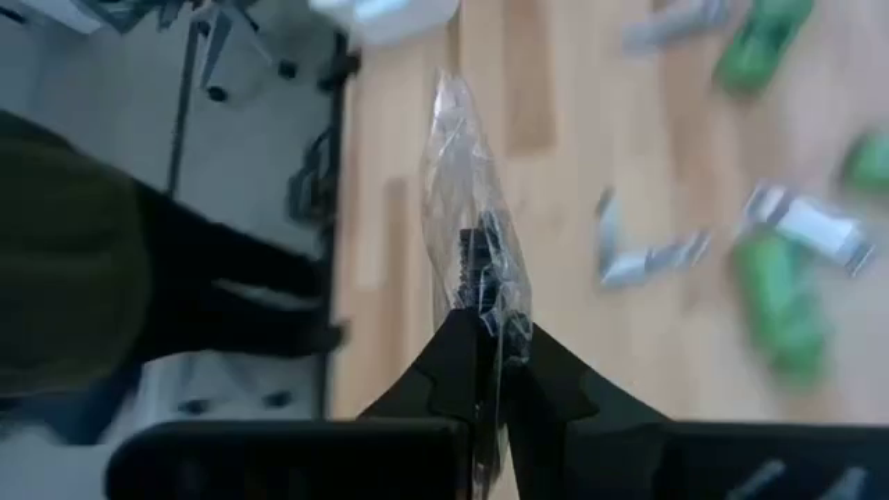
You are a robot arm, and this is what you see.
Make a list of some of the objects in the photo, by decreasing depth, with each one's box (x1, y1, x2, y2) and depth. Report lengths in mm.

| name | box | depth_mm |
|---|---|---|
| silver metal bracket | [624, 0, 731, 51] | 378 |
| silver metal bracket | [596, 189, 710, 288] | 361 |
| green toy car | [714, 0, 814, 94] | 327 |
| silver metal bracket | [745, 182, 875, 276] | 298 |
| green toy car | [732, 229, 828, 386] | 288 |

